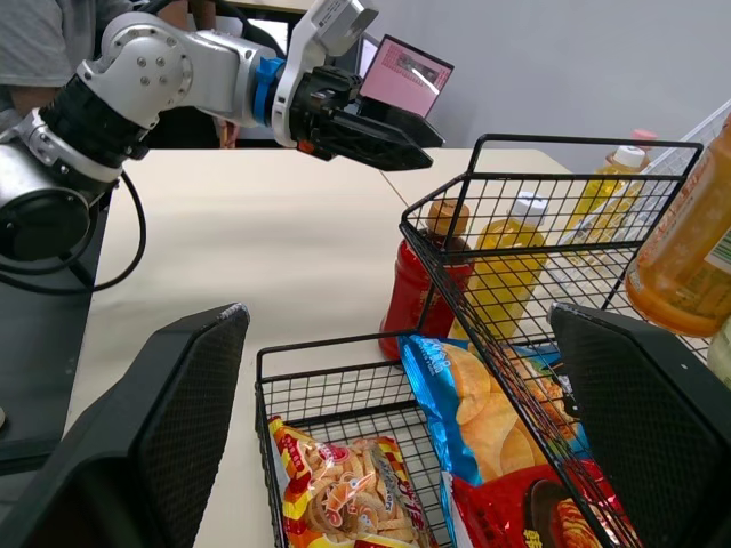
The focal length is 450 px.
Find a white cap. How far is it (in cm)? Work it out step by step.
Position in the image: (529, 208)
Edges: (514, 201), (544, 215)
Size in the image = sqrt((544 - 514)^2 + (215 - 201)^2) = 33 px
Real size: about 2.5 cm
Distance = focal length * real size / size in the image = 450 * 2.5 / 33 = 34.1 cm
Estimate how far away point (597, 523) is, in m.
0.13
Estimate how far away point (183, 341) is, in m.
0.07
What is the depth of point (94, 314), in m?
0.39
